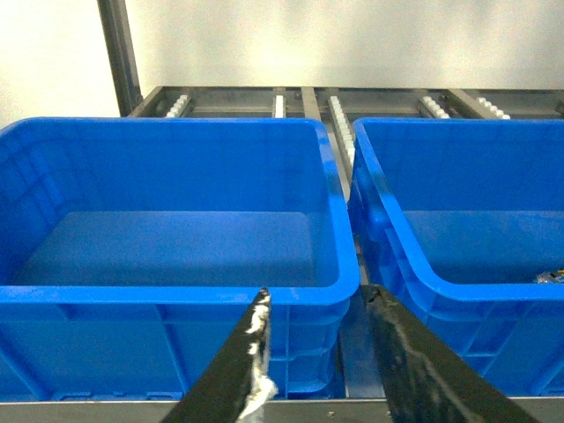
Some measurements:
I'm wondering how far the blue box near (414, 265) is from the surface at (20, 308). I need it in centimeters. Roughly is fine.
They're about 28 centimeters apart.
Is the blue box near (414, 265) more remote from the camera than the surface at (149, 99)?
Nope
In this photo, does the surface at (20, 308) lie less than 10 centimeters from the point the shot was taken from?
Nope
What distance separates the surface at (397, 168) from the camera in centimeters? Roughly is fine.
Maybe 53 centimeters.
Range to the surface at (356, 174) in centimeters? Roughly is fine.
Roughly 42 centimeters.
